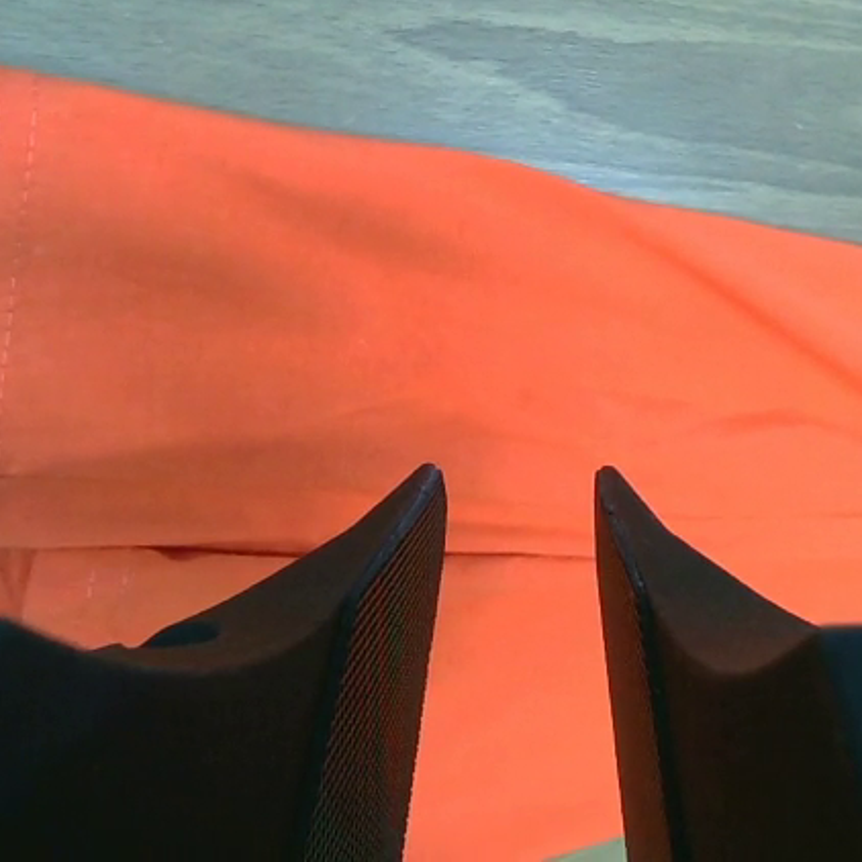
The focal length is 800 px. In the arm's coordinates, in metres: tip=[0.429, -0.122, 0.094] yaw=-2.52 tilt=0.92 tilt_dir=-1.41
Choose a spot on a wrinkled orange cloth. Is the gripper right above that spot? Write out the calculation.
Wrinkled orange cloth: at (197, 329)
Where the gripper would land: (387, 433)
Offset right in the image ≈ -0.045 m
Offset up in the image ≈ 0.028 m
Image right, in the arm's axes = (cos(yaw), sin(yaw)) = (cos(-2.52), sin(-2.52)) = (-0.813, -0.582)
Image up, in the arm's axes = (-sin(yaw), cos(yaw)) = (0.582, -0.813)
Move = offset right · image right + offset up · image up = -0.045 · (-0.813, -0.582) + 0.028 · (0.582, -0.813) = (0.053, 0.003) m
Target = tip + move = (0.429, -0.122) + (0.053, 0.003) = (0.482, -0.119) m
Length of the move = √(0.053² + 0.003²) = 0.053 m
Lined up (within 0.02 m)? 0.053 ≥ 0.02, so no
